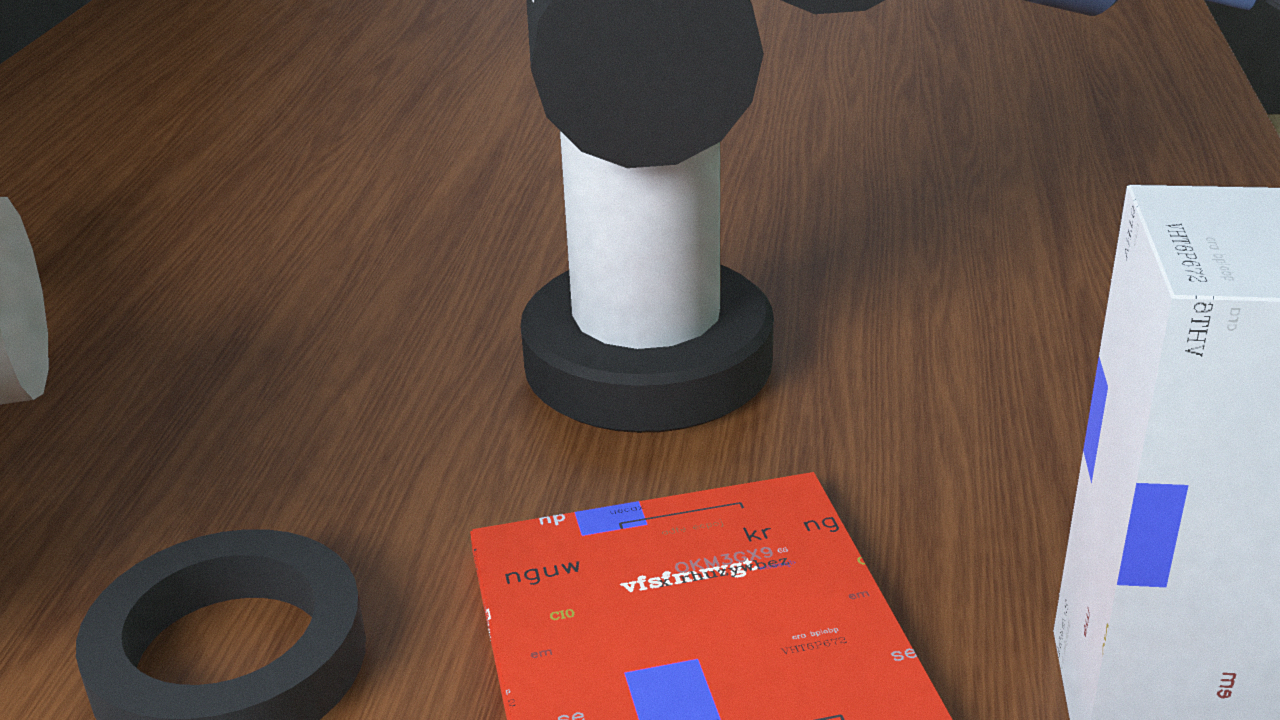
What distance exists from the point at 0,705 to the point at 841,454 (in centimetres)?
38.6

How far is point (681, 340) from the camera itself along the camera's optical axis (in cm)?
72.3

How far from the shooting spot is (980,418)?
720 millimetres

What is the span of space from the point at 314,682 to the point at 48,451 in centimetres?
25.4

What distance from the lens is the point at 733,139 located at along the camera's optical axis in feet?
3.345

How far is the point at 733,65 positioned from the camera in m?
0.627

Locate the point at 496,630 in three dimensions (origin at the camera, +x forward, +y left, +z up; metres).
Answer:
(0.582, 0.058, -0.110)

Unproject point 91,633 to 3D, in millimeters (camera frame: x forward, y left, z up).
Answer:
(572, 219, -109)

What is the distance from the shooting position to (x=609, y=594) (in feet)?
1.963

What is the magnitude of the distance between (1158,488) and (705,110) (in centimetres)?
27.3

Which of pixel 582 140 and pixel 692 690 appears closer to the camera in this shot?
pixel 692 690

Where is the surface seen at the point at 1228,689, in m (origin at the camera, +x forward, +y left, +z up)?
(0.496, -0.203, -0.114)

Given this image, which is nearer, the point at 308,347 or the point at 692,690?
the point at 692,690

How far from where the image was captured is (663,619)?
1.918 feet

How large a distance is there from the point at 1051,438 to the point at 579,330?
0.791ft

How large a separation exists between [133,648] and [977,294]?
491 millimetres

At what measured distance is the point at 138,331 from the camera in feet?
2.686

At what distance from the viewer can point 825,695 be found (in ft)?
1.792

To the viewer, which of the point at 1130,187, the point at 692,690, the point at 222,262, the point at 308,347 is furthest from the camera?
the point at 222,262

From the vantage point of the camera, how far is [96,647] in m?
0.565

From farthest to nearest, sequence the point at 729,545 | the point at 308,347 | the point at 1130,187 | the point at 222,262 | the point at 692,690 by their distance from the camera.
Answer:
the point at 222,262, the point at 308,347, the point at 729,545, the point at 692,690, the point at 1130,187

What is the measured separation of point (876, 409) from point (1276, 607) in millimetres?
276

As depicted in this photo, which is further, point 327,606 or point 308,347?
point 308,347
